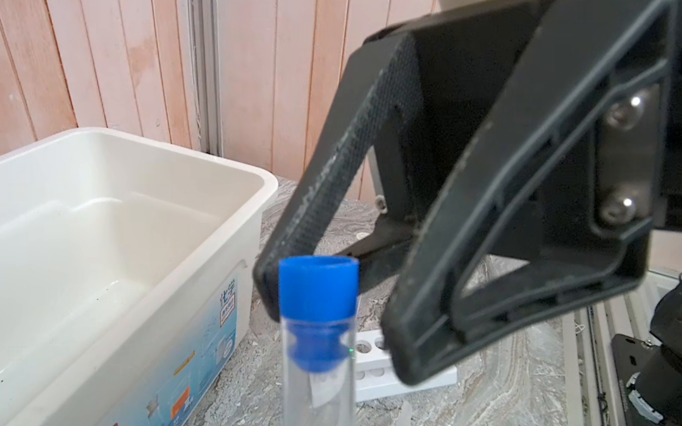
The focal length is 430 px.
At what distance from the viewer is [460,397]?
42.9 centimetres

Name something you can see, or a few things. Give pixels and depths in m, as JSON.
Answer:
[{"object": "white bin", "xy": [198, 307], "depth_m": 0.313}, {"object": "tube", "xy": [320, 418], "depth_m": 0.079}]

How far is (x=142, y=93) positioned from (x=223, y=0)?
21.8cm

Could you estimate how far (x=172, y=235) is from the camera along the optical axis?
0.458m

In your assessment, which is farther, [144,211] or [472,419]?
[144,211]

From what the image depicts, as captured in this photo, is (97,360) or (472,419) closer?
(97,360)

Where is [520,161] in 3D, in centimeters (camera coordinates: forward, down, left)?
(8.7, -0.9, -3.5)

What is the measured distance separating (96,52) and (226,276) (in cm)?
46.7

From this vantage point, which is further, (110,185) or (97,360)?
(110,185)

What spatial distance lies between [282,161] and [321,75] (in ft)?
0.596

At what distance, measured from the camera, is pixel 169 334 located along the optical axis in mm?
279

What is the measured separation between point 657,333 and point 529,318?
390 mm

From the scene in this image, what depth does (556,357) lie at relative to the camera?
49.9 cm

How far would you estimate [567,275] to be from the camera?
0.107 m

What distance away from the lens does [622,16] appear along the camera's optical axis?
0.310ft

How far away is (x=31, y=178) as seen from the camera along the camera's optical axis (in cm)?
39.0

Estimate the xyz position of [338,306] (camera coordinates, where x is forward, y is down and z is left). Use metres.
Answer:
(0.079, 0.017, 0.001)

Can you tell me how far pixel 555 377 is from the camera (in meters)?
0.473
